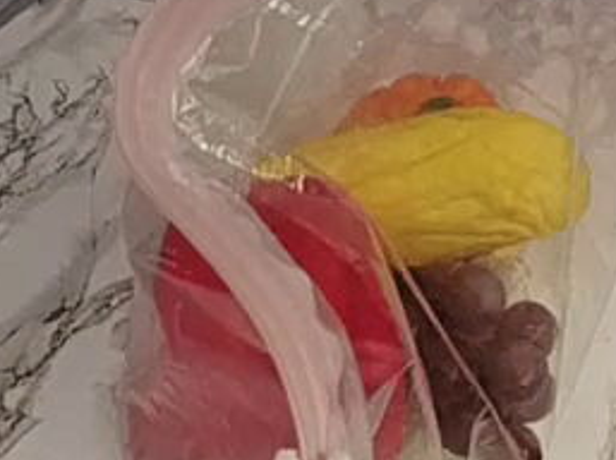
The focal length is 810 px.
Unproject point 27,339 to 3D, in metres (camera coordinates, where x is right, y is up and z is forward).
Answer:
(-0.147, -0.060, 0.409)

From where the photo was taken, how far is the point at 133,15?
563 millimetres

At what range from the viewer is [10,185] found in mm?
466

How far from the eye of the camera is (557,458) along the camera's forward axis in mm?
389

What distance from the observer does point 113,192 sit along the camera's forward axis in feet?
1.529

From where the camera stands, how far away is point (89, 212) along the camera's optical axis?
45.9cm

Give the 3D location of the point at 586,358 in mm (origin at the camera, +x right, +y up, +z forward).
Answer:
(151, -73, 424)

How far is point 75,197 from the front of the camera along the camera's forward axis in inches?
18.32

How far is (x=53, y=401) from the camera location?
1.281 ft

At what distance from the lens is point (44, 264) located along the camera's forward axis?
436 millimetres

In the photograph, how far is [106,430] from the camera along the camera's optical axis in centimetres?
38.4
